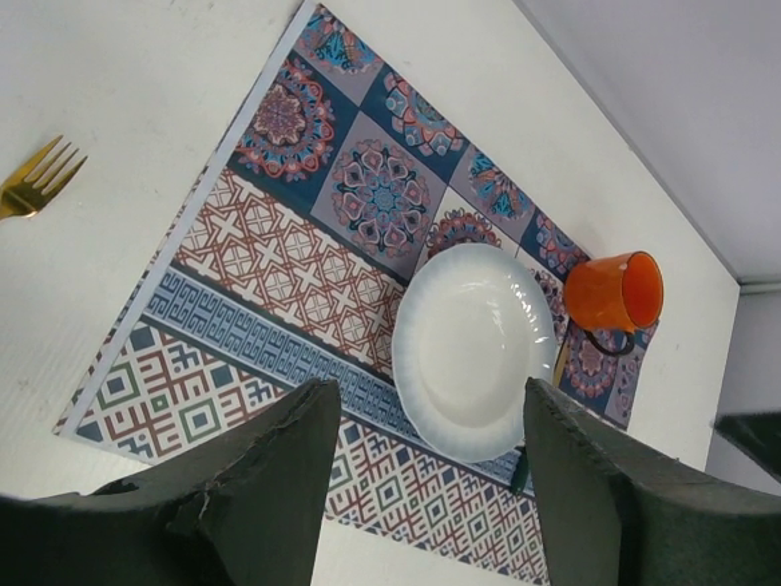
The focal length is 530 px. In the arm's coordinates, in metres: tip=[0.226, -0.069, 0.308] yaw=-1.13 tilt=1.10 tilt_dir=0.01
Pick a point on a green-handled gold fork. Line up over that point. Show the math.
Green-handled gold fork: at (31, 187)
Where the gripper would land: (176, 371)
Gap right in the image ≈ -0.091 m
Gap up in the image ≈ 0.117 m
Image right, in the arm's axes = (cos(yaw), sin(yaw)) = (cos(-1.13), sin(-1.13)) = (0.427, -0.904)
Image up, in the arm's axes = (-sin(yaw), cos(yaw)) = (0.904, 0.427)
Move = gap right * image right + gap up * image up = -0.091 * (0.427, -0.904) + 0.117 * (0.904, 0.427) = (0.067, 0.132) m
Goal = tip + move = (0.226, -0.069) + (0.067, 0.132) = (0.293, 0.063) m
Distance to move = sqrt(0.067^2 + 0.132^2) = 0.148 m
Lined up to begin with (within 0.02 m)? 0.148 >= 0.02, so no
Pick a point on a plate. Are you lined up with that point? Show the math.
Plate: at (474, 324)
Where the gripper would land: (176, 371)
Gap right in the image ≈ 0.275 m
Gap up in the image ≈ 0.046 m
Image right, in the arm's axes = (cos(yaw), sin(yaw)) = (cos(-1.13), sin(-1.13)) = (0.427, -0.904)
Image up, in the arm's axes = (-sin(yaw), cos(yaw)) = (0.904, 0.427)
Move = gap right * image right + gap up * image up = 0.275 * (0.427, -0.904) + 0.046 * (0.904, 0.427) = (0.159, -0.229) m
Goal = tip + move = (0.226, -0.069) + (0.159, -0.229) = (0.385, -0.298) m
Distance to move = sqrt(0.159^2 + (-0.229)^2) = 0.279 m
Lined up (within 0.02 m)? 0.279 >= 0.02, so no
